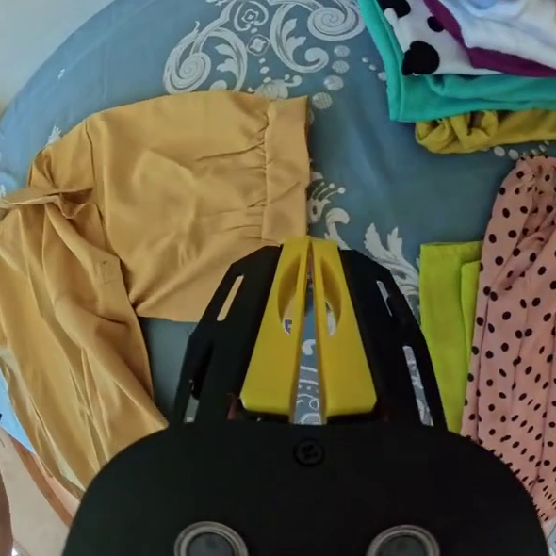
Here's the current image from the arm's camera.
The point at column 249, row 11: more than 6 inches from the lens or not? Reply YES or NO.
YES.
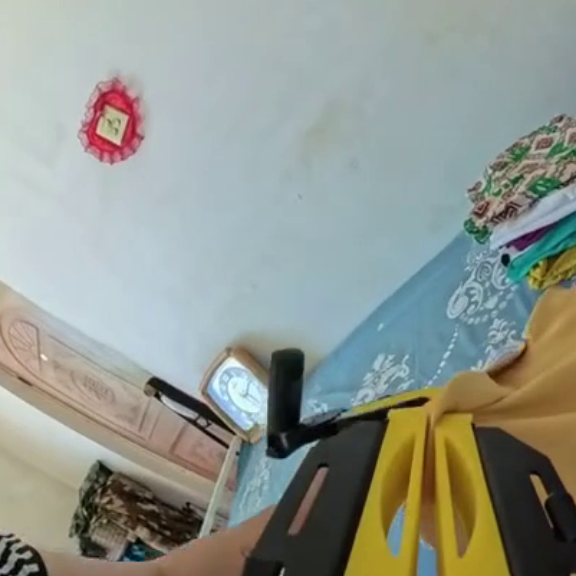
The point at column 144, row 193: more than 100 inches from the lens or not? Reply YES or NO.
NO.
